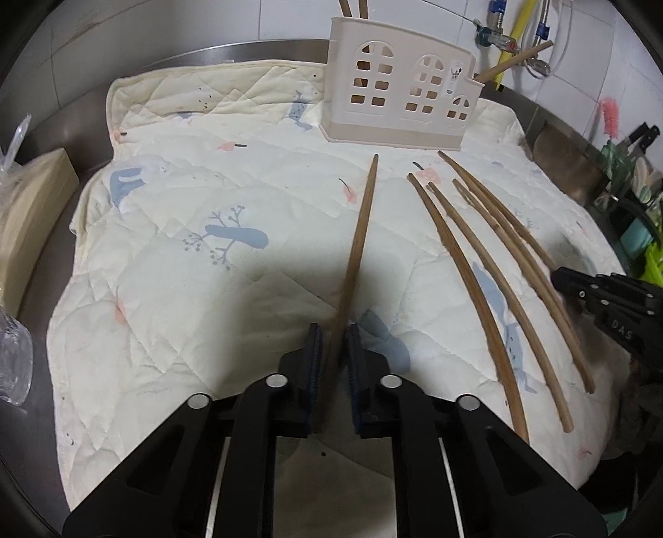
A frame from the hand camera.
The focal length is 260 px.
| nearer of the quilt at (x=174, y=289) and point (x=453, y=243) | The quilt at (x=174, y=289). |
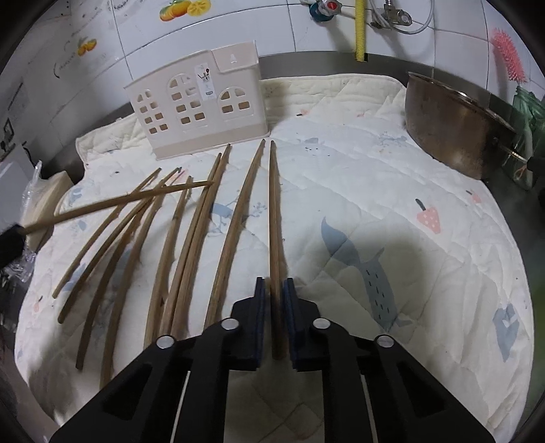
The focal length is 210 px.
| nearer of point (x=154, y=213) and point (x=261, y=292) | Point (x=261, y=292). |
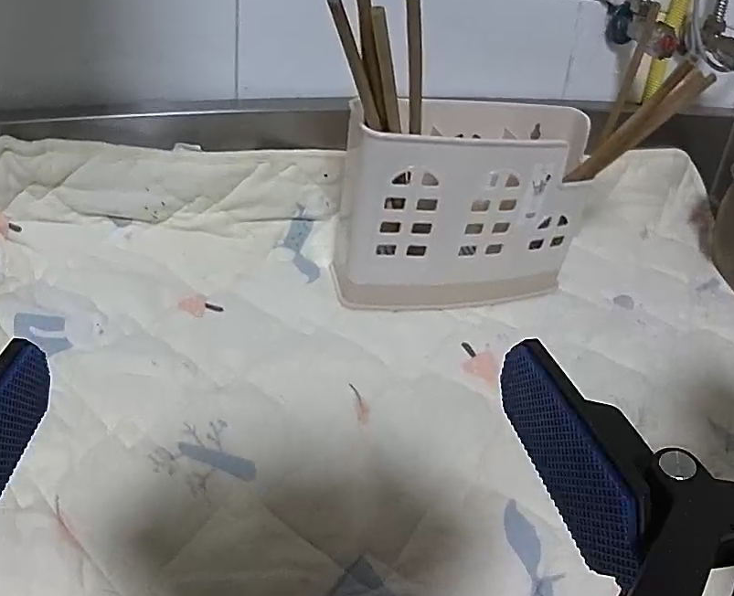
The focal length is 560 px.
| nearer of point (x=186, y=127) and point (x=207, y=516) | Point (x=207, y=516). |
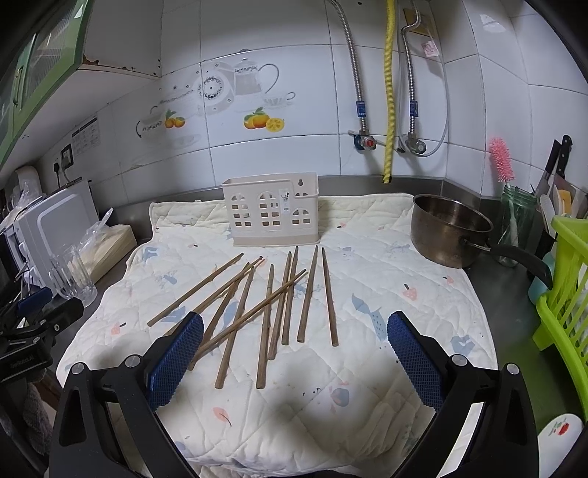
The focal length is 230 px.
| nearer of the holder at (x=272, y=215) and the pot at (x=450, y=230) | The pot. |
